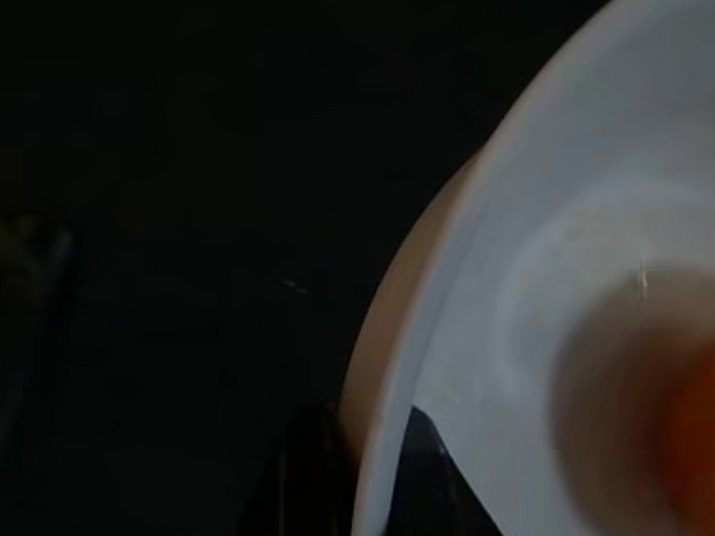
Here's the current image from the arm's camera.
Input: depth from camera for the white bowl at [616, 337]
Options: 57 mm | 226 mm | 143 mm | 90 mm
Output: 143 mm
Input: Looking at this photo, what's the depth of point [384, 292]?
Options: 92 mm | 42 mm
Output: 92 mm
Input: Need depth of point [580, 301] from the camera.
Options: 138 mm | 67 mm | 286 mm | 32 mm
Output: 138 mm
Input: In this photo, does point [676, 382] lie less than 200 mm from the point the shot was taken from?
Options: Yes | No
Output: Yes
